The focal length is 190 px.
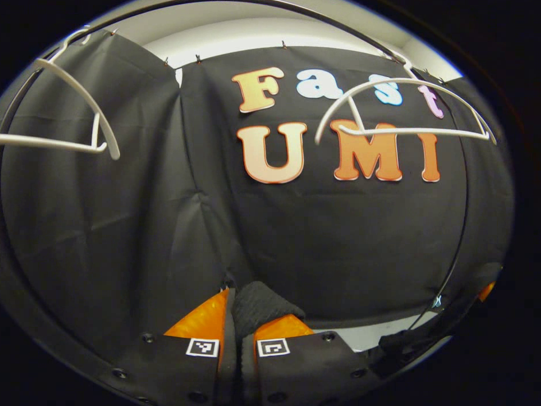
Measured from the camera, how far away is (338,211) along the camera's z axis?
2.474 feet

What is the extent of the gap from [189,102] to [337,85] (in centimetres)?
82.6

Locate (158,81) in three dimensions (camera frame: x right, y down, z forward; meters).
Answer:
(-0.578, -0.788, 0.664)

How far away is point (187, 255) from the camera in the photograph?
0.763 m

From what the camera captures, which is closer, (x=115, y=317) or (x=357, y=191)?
(x=115, y=317)

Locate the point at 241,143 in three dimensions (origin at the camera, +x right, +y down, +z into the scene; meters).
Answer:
(-0.130, -0.325, 0.837)

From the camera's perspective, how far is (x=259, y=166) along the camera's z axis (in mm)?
809

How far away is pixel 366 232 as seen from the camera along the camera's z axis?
2.413 ft

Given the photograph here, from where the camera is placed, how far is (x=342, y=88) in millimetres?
688

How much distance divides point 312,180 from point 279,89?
21.56 inches

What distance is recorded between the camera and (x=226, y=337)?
6.4cm

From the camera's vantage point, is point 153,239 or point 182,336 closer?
point 182,336

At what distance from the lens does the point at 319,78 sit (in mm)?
709

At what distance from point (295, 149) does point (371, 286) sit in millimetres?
859

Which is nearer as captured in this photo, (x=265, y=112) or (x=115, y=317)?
(x=115, y=317)

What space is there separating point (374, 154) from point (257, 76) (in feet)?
2.406

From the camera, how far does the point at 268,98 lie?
2.542ft
